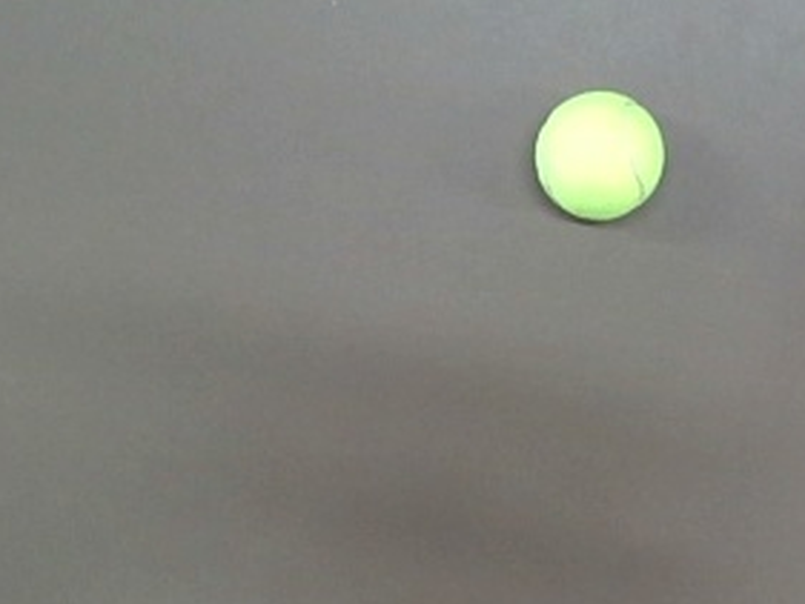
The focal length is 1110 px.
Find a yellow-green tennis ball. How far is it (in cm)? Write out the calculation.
Location: (597, 141)
Edge pixels: (600, 93), (600, 221)
Size in pixels = 221 - 93 = 128 px
Physical size ≈ 6.5 cm
Depth = focal length × physical size / size in pixels = 1110 × 6.5 / 128 = 56.4 cm
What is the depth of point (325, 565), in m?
0.660
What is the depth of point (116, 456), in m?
0.644
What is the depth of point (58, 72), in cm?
59.9
